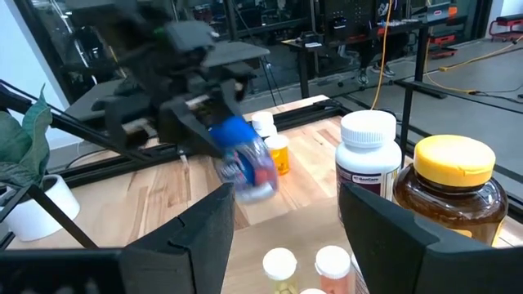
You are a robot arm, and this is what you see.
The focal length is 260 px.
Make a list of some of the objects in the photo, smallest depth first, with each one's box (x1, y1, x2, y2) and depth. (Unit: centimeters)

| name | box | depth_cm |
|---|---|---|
| brown jar with yellow lid | [394, 135, 508, 246] | 16.7 |
| white pill bottle | [336, 110, 402, 201] | 24.4 |
| green plant | [0, 85, 52, 189] | 41.0 |
| white plant pot | [4, 175, 80, 242] | 42.3 |

